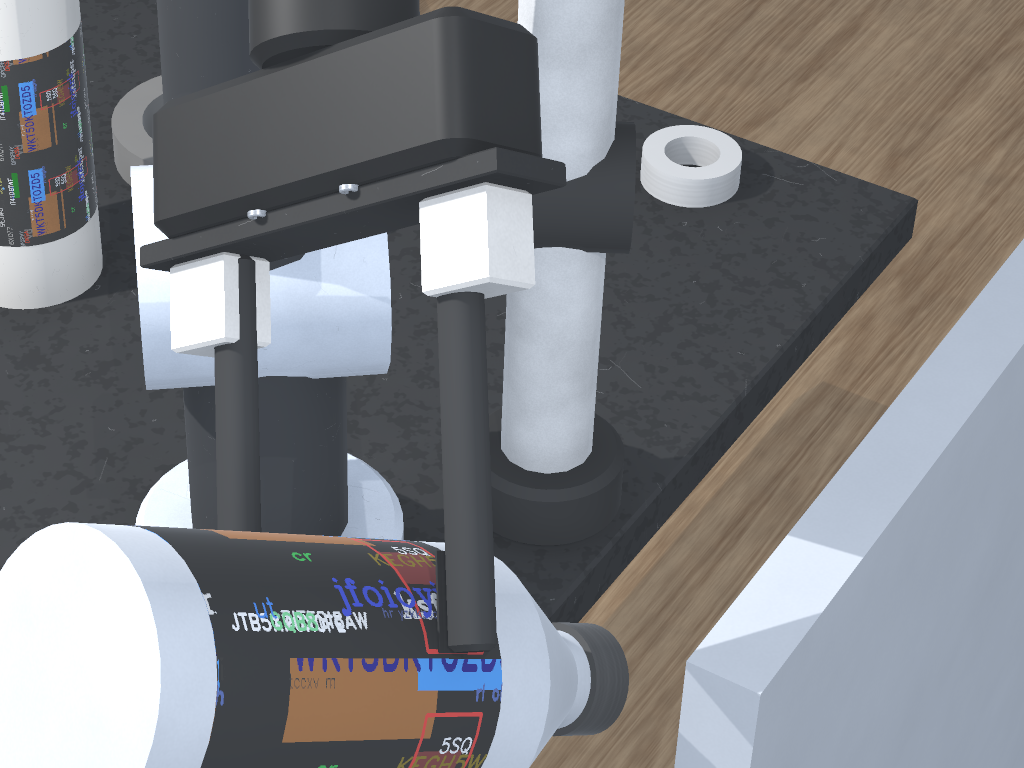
Query: Please compare the bottle at [276, 657] and the point at [141, 383] and say which is nearer to the camera.
Result: bottle at [276, 657]
Query: depth of the point at [596, 350]
Give it in meters.
Result: 1.07
Query: Which is the more faraway one, the point at [423, 4] or the point at [82, 318]?
Result: point at [423, 4]
